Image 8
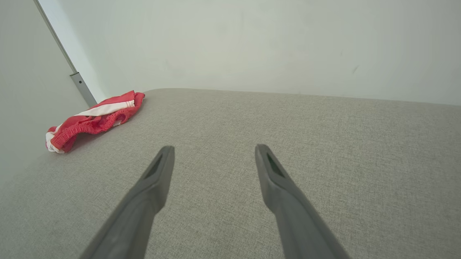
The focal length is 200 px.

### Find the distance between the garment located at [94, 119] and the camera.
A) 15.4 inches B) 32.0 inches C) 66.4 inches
A

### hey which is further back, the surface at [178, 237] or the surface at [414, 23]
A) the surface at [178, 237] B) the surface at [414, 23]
B

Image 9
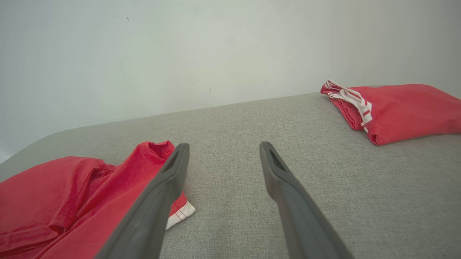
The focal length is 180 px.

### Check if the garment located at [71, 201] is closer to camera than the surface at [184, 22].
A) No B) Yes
B

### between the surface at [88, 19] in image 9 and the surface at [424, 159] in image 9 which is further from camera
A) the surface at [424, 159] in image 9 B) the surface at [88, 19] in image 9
B

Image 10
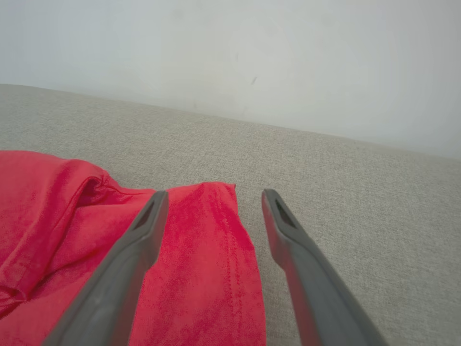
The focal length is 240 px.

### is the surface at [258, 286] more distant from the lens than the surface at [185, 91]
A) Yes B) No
B

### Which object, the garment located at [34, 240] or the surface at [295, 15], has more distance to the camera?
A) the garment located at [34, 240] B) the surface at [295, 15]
B

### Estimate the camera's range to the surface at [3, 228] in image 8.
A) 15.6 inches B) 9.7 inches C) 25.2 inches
B

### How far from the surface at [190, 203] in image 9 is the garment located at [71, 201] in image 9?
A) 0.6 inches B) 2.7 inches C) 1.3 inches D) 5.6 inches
D

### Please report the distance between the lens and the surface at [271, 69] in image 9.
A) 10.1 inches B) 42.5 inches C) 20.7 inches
C

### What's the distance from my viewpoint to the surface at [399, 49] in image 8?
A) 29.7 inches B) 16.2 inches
B

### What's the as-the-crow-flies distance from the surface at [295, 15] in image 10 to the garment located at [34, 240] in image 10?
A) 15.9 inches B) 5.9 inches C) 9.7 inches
A

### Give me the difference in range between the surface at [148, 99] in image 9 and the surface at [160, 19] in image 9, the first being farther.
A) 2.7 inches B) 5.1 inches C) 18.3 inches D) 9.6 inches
B

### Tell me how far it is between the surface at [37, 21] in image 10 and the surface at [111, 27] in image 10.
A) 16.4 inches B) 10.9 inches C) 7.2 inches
C

